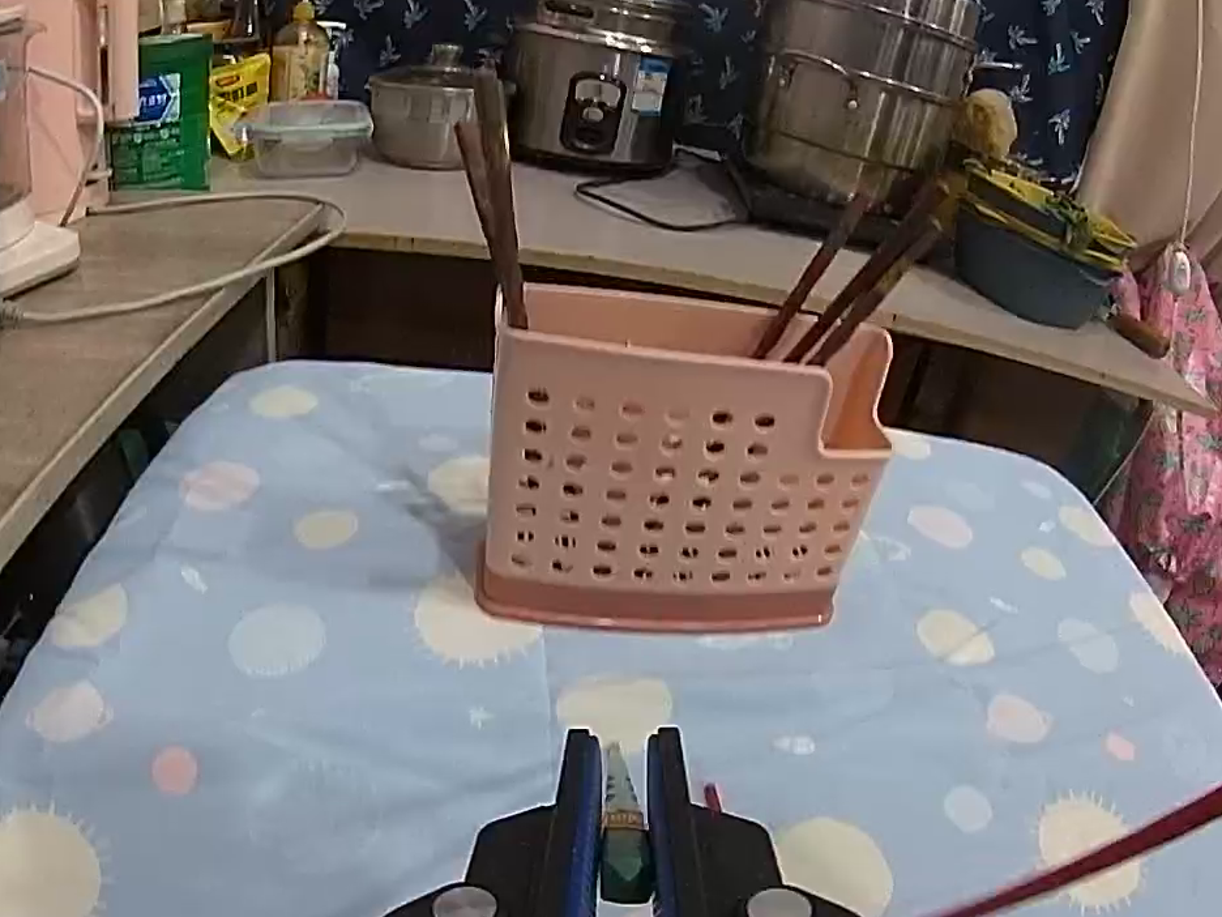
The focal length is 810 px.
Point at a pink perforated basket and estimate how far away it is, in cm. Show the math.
Pixel: (674, 493)
Edges: (489, 451), (881, 477)
Apparent size = sqrt((881 - 489)^2 + (477 - 451)^2) = 393 px
Physical size ≈ 18.0 cm
Distance = focal length * physical size / apparent size = 810 * 18.0 / 393 = 37.1 cm
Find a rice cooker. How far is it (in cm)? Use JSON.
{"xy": [595, 88], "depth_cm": 87.9}
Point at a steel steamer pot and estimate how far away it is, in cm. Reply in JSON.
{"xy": [870, 75], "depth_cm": 78.2}
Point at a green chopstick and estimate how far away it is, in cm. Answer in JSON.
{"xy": [622, 852], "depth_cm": 10.9}
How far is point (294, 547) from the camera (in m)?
0.393
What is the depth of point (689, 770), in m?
0.329
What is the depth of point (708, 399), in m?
0.319
